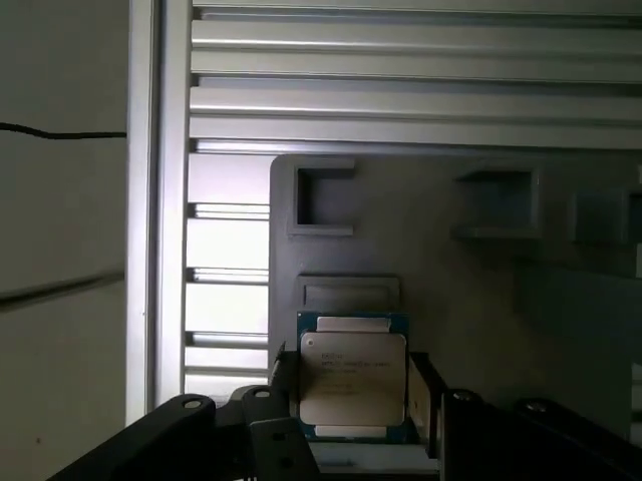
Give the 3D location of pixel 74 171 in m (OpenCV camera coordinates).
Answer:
(-0.677, -0.202, 1.075)

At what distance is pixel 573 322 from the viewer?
0.174 m

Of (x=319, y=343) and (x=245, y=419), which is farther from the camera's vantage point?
(x=319, y=343)

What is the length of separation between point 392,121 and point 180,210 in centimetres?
14.0

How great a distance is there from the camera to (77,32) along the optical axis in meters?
1.062

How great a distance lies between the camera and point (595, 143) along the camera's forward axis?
23.6 cm

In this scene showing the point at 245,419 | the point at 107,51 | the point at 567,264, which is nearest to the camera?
the point at 245,419

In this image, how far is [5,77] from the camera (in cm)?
107.2

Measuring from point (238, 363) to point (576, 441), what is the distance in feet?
0.628

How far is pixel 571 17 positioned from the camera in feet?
0.766

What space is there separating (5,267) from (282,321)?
3.965 ft

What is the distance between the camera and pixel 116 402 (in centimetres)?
109.9

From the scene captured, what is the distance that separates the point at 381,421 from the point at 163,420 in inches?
3.59

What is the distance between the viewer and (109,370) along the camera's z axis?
109.3 centimetres

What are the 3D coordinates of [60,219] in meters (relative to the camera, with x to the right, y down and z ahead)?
(-0.719, -0.070, 1.080)

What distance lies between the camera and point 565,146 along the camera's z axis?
0.237 m

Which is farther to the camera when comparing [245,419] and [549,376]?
[549,376]

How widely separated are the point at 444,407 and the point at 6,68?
141.5 cm

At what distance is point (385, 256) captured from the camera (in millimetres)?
234

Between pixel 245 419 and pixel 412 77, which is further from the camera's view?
pixel 412 77

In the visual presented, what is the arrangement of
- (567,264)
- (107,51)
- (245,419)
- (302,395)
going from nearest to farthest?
(245,419) < (302,395) < (567,264) < (107,51)

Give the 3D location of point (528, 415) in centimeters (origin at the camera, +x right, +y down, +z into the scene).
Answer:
(5.5, 4.5, 10.4)

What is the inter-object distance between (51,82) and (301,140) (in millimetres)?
1165
